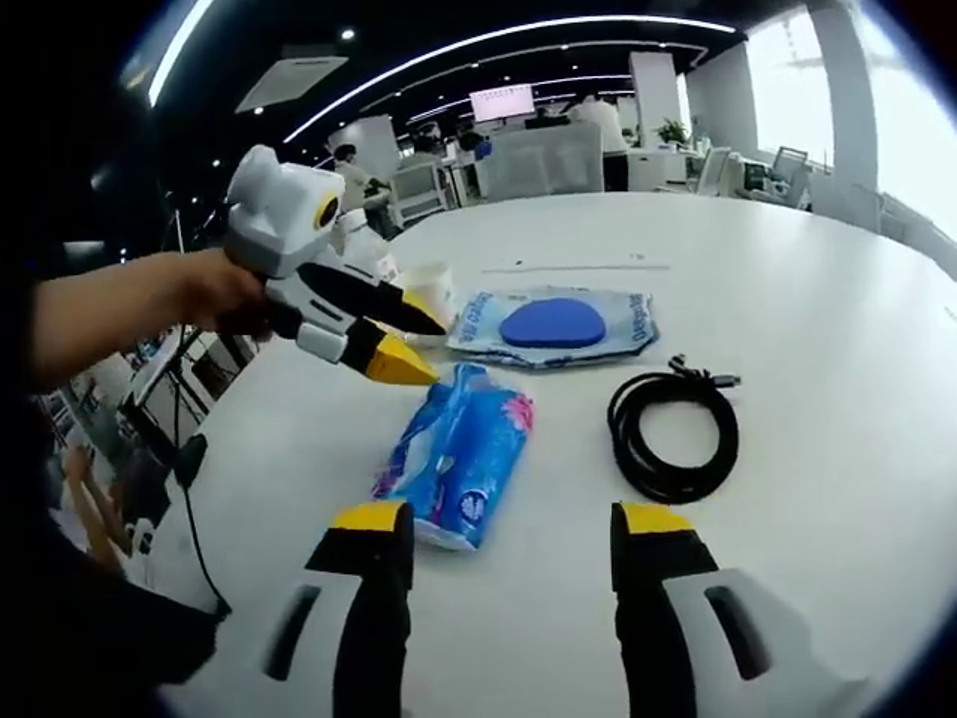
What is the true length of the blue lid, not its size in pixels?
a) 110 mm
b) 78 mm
a
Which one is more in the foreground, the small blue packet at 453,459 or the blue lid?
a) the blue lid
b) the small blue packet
b
